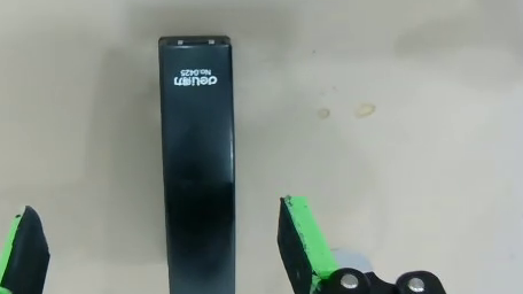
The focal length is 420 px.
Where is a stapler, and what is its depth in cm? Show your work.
Position in the image: (198, 186)
Endpoints: (163, 176), (234, 174)
Apparent span = √((234 − 163)² + (176 − 174)²) = 71 px
True span ≈ 2.8 cm
Distance from the camera = focal length × true span / apparent span = 420 × 2.8 / 71 = 16.6 cm
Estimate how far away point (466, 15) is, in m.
0.19
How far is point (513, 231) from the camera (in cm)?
22.4
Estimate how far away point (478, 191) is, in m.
0.21
